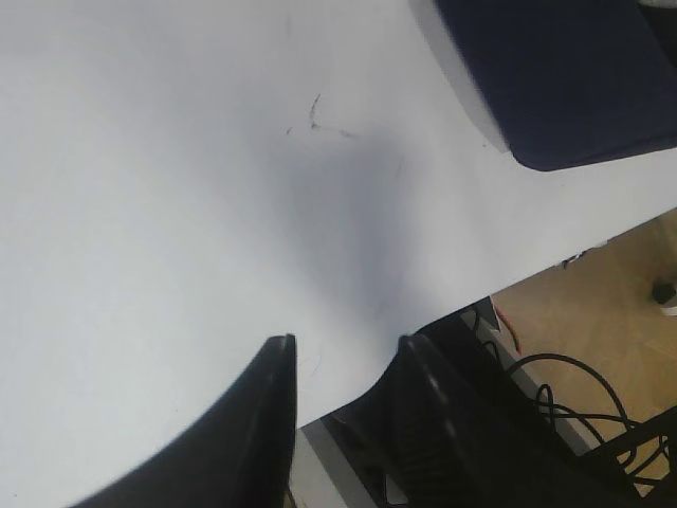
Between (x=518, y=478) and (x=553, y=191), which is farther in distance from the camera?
(x=553, y=191)

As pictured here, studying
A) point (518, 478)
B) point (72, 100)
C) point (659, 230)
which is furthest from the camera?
point (659, 230)

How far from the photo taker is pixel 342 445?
80.1 centimetres

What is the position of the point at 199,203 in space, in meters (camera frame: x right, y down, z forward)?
(-0.079, -0.019, 0.297)

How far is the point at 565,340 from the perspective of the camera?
1289mm

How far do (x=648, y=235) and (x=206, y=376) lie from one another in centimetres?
133.1

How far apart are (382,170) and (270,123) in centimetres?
7.4

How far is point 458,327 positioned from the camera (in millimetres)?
886

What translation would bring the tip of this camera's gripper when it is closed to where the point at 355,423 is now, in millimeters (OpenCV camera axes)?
(22, 234, 633)

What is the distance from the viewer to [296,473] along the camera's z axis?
0.848 metres

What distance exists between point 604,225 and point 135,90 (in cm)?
32.3

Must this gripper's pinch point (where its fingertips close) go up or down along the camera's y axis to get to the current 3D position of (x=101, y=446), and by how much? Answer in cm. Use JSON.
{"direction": "down", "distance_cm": 8.4}

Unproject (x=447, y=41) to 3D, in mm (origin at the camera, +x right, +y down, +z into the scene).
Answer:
(68, -121, 324)

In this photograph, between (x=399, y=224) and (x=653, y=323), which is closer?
(x=399, y=224)

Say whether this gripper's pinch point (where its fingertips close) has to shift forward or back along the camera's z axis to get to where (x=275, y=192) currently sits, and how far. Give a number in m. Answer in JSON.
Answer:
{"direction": "forward", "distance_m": 0.185}

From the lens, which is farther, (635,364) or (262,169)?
(635,364)

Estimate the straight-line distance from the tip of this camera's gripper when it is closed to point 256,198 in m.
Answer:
0.198

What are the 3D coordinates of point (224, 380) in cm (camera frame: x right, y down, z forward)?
(-6.9, 8.7, 31.5)

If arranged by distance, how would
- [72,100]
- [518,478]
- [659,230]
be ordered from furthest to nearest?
[659,230] → [72,100] → [518,478]

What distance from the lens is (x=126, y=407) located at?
30.2 centimetres

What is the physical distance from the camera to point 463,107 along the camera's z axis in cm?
33.3

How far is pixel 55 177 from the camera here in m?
0.280

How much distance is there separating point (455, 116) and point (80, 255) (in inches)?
9.31

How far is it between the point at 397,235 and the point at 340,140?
0.070 m

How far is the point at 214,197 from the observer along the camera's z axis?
297mm

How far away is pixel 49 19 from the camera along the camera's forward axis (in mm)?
271

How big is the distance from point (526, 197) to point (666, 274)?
123.3cm
